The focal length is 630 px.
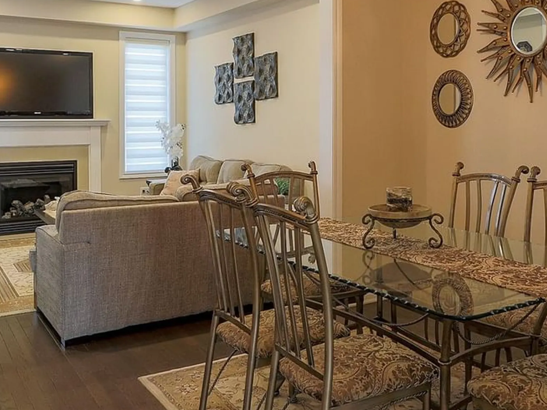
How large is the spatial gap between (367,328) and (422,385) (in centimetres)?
64

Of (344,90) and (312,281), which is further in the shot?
(344,90)

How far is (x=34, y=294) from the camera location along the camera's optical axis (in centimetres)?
455

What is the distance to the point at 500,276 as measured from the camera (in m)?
2.17

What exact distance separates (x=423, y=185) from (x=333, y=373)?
2745mm

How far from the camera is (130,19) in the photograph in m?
7.62

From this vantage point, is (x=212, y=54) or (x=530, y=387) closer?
(x=530, y=387)

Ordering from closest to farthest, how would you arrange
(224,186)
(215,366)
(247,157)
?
(215,366)
(224,186)
(247,157)

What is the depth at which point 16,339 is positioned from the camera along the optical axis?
3897 mm

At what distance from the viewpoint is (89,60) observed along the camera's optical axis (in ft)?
24.9

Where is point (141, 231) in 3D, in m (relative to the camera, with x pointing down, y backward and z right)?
(0.15, -3.85, -0.79)

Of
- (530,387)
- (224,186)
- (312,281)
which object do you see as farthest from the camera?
(224,186)

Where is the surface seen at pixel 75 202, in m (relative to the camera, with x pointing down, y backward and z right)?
(-0.03, -3.69, -1.14)

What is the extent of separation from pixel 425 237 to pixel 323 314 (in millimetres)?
932

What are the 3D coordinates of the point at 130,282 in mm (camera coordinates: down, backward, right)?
(454, -3887, -859)

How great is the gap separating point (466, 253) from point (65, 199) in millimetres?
2330

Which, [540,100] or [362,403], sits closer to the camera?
[362,403]

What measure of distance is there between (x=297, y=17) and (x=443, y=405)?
4566mm

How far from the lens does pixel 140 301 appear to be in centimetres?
395

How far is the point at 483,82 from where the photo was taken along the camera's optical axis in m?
3.99

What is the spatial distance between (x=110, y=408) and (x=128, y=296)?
1.00 meters

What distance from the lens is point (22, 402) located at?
305 centimetres

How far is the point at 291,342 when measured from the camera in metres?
2.26
